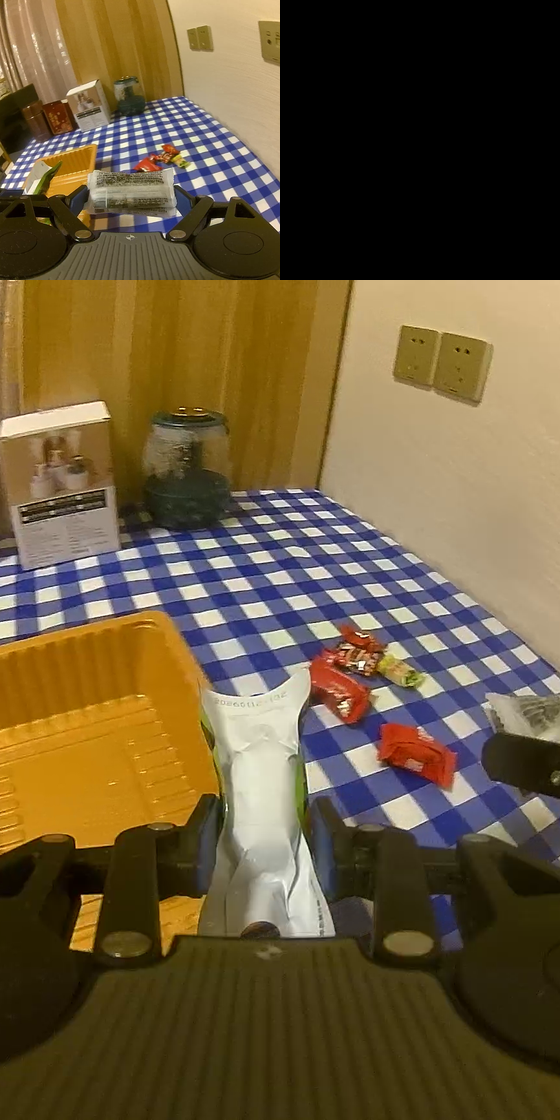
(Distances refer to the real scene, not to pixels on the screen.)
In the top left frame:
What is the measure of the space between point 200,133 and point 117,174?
1.372ft

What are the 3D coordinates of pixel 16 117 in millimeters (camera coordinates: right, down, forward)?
(-758, -154, 773)

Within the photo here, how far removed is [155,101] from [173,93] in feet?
0.346

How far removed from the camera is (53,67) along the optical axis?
4.429 feet

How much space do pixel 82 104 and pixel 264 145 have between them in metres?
0.642

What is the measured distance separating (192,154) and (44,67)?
5.315 ft

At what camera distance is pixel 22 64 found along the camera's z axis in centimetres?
121.6

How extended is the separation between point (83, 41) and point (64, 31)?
114mm

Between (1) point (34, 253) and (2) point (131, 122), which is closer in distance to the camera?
(1) point (34, 253)

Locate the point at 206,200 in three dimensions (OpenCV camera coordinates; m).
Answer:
(0.040, 0.035, 0.086)

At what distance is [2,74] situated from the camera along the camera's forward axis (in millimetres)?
1186

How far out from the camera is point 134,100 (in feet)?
2.193

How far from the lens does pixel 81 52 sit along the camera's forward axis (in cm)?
62.7

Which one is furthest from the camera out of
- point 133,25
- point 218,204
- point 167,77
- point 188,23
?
point 167,77

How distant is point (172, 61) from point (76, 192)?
76.7 centimetres

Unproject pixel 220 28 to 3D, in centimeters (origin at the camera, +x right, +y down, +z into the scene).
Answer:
(23.4, -32.2, 33.7)

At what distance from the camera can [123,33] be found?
0.614 meters

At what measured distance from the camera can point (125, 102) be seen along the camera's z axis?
671 millimetres

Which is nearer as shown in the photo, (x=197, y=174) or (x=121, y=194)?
(x=121, y=194)

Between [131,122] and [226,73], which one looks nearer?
[226,73]

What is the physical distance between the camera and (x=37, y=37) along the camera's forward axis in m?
1.124

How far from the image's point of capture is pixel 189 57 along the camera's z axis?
0.614 m

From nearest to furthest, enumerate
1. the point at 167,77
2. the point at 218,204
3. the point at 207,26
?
the point at 218,204 < the point at 207,26 < the point at 167,77
